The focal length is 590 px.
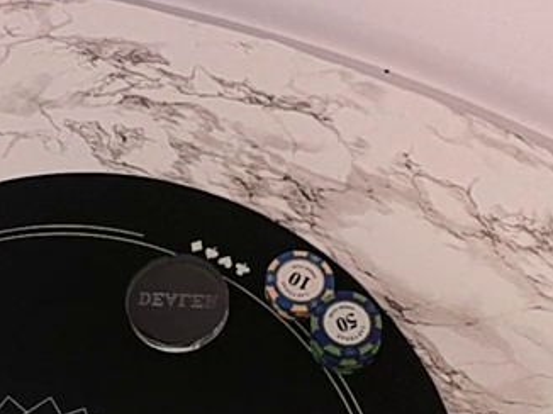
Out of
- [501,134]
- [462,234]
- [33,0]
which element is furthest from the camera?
[33,0]

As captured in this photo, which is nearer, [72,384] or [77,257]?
[72,384]

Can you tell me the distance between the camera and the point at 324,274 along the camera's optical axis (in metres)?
0.340

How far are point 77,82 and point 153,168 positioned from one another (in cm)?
12.2

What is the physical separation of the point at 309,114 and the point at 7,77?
25.9 centimetres

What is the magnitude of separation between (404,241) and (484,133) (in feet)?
0.435

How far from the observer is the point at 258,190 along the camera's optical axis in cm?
39.5

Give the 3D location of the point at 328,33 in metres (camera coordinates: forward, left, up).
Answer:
(0.503, -0.049, 0.152)

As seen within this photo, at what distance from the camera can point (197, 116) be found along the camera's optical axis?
1.430ft

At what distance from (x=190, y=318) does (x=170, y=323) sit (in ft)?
0.039

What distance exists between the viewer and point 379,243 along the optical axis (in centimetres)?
37.5

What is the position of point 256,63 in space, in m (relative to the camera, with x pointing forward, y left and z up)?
(0.477, 0.014, 0.118)

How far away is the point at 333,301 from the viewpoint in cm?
32.6

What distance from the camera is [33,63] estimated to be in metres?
0.472

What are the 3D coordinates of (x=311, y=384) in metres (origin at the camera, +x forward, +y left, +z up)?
(0.312, -0.021, -0.096)

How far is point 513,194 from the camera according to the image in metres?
0.410

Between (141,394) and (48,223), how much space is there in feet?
0.453

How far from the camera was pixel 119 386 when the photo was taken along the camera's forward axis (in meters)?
0.303

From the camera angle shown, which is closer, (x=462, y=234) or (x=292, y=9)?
(x=462, y=234)

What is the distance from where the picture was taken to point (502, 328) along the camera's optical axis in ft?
1.126

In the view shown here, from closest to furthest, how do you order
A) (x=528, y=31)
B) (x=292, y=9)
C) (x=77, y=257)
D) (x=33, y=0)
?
(x=77, y=257) → (x=528, y=31) → (x=292, y=9) → (x=33, y=0)

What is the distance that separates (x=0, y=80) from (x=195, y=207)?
8.93 inches

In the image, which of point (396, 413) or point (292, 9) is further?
point (292, 9)
